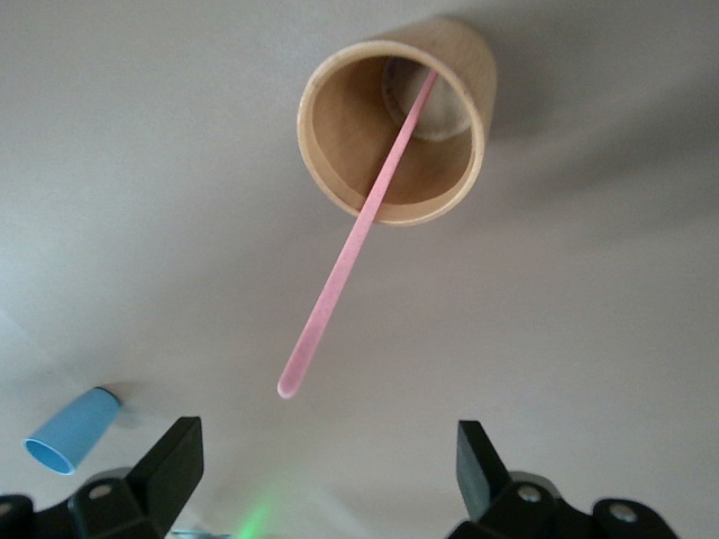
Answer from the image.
the chopstick seen at 354,236-the spot at pixel 689,365 closer to camera - The chopstick seen at 354,236
the spot at pixel 628,90 depth value - 25.6 cm
depth at the spot at pixel 298,249 - 39.7 cm
the spot at pixel 39,216 depth estimate - 48.2 cm
viewer distance to the spot at pixel 695,496 - 41.2 cm
the spot at pixel 544,453 distance to camera - 44.2 cm
